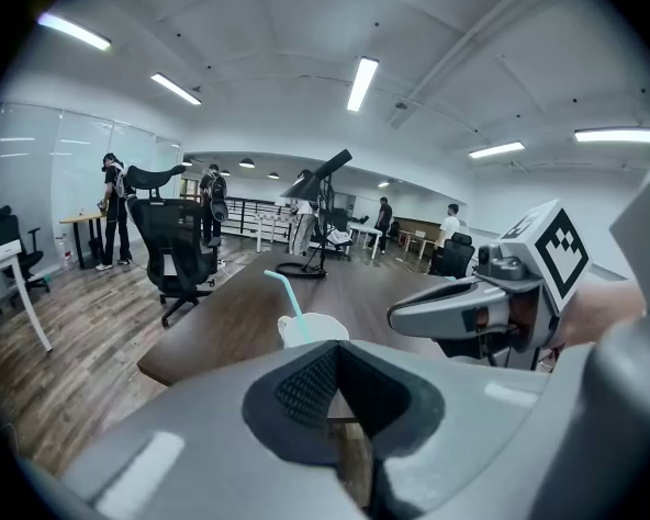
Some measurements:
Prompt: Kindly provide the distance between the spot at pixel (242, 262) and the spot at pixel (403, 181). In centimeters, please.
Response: 392.0

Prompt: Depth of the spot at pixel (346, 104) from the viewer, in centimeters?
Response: 286.3

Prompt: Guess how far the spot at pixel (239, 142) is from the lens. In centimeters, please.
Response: 320.4

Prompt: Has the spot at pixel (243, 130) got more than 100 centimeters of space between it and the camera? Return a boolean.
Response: true

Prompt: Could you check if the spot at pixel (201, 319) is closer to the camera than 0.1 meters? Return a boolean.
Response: false

